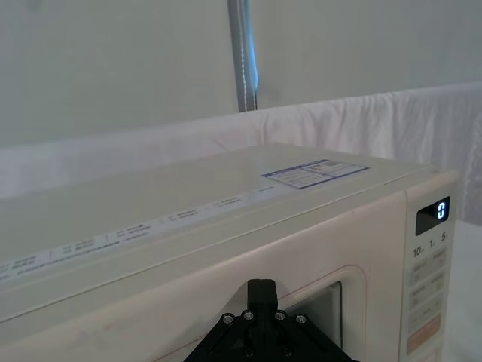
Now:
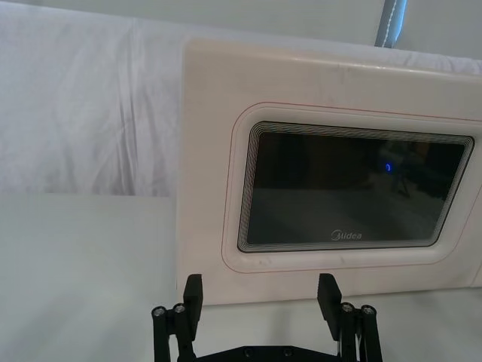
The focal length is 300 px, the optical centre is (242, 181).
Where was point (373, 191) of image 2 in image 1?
out of view
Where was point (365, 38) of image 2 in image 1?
[225, 92]
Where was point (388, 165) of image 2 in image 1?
out of view
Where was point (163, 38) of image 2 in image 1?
out of view
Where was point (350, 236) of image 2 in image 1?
out of view
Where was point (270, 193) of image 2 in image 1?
out of view
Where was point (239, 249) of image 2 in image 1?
out of view
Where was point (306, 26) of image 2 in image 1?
[159, 96]
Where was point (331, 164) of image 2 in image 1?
out of view
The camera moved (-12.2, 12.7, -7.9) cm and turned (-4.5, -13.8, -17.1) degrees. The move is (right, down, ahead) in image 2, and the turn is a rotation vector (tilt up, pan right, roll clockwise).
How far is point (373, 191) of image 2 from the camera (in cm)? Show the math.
In image 1: out of view, so can't triangulate
Depth ≈ 29.0 cm
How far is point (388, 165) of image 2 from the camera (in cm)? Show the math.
In image 1: out of view, so can't triangulate
Depth ≈ 28.1 cm
